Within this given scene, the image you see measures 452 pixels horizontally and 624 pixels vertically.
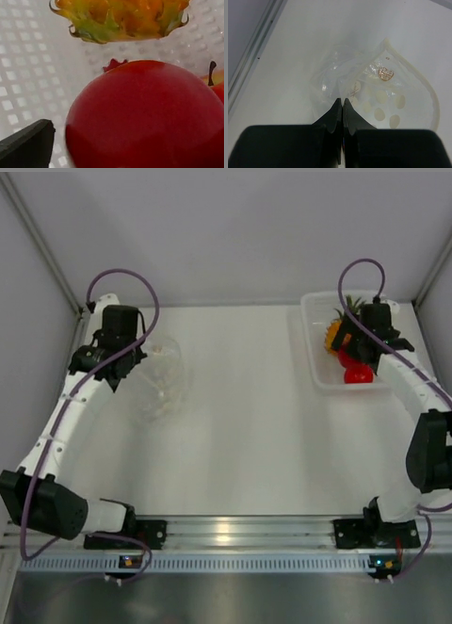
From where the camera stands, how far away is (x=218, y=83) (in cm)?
20.3

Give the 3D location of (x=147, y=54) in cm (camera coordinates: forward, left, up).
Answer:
(28.0, -3.2, 2.7)

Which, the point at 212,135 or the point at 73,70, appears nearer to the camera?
the point at 212,135

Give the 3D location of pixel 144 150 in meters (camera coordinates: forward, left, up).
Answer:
(0.110, -0.012, -0.023)

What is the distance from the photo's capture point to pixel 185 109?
0.381 ft

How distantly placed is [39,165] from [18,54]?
13.6 centimetres

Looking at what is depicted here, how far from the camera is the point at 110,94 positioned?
12.3 centimetres

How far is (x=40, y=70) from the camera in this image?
26.3 cm

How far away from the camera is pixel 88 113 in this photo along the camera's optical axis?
0.125 m

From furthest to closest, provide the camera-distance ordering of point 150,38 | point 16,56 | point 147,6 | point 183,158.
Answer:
point 16,56
point 150,38
point 147,6
point 183,158

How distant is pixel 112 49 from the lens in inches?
11.32

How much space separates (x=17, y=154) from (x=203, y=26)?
20.3 cm

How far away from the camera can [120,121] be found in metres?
0.115

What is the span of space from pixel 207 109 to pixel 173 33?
6.41 inches

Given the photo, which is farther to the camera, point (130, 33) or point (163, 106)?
point (130, 33)

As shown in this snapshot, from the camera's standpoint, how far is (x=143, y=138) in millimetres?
111

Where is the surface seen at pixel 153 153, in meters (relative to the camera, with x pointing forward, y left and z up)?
(0.109, -0.015, -0.024)

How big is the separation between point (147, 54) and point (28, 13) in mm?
108

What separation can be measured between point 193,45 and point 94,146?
179 mm

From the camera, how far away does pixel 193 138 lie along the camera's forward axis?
11.1cm

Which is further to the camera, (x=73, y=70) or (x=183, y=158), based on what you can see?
(x=73, y=70)

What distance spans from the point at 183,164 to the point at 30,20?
20.8 cm

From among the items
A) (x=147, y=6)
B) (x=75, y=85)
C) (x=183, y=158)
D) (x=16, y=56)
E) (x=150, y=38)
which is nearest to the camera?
(x=183, y=158)
